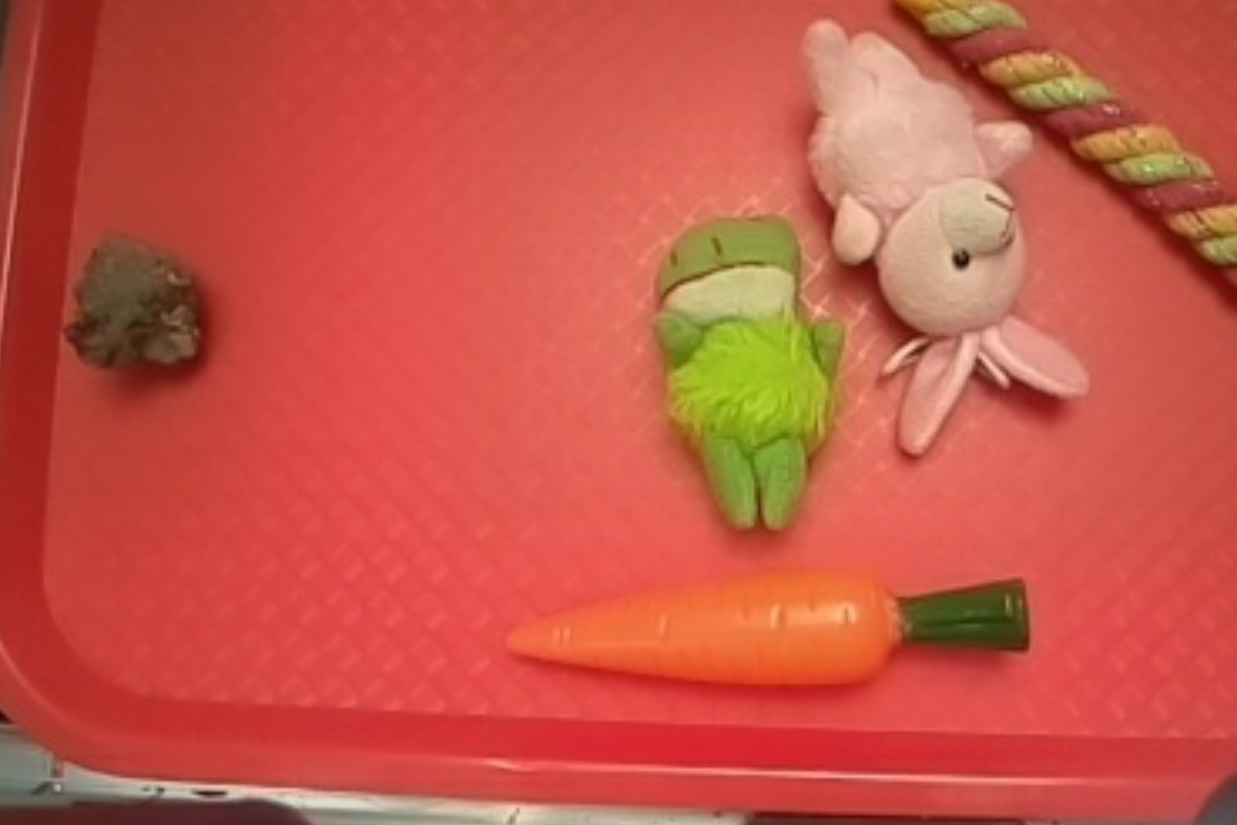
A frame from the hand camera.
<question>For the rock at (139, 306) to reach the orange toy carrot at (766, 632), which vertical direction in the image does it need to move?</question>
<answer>down</answer>
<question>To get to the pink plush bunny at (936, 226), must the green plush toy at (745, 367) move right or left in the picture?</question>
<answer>right</answer>
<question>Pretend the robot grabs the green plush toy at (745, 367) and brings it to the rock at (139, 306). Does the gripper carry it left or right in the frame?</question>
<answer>left</answer>
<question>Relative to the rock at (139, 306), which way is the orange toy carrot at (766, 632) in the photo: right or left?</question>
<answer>right</answer>
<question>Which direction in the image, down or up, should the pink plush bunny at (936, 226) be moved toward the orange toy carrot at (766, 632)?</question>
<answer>down</answer>
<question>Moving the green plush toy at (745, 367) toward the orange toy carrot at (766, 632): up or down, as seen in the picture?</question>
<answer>down</answer>
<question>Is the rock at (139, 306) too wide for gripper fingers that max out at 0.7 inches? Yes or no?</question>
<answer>yes</answer>
